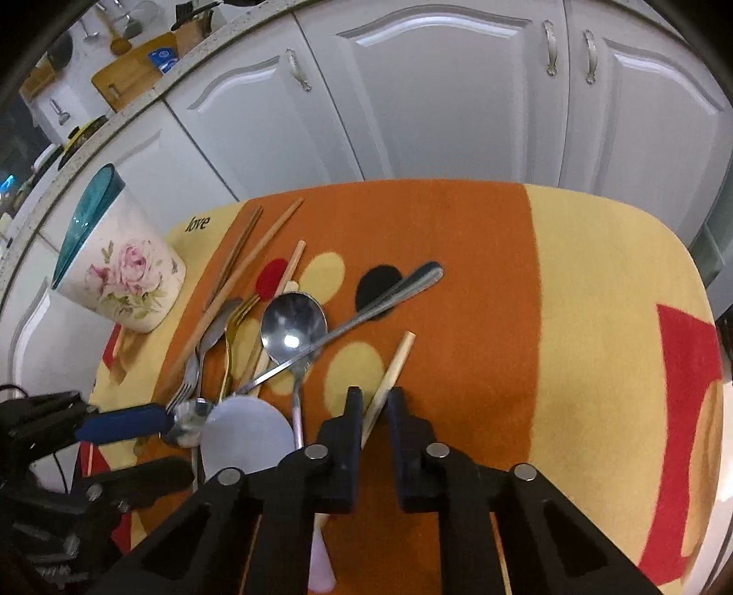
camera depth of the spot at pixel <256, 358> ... 16 centimeters
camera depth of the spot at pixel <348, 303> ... 16 centimeters
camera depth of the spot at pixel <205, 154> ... 61 centimeters
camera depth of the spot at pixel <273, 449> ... 12 centimeters
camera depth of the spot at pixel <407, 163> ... 54 centimeters
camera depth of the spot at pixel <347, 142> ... 52 centimeters
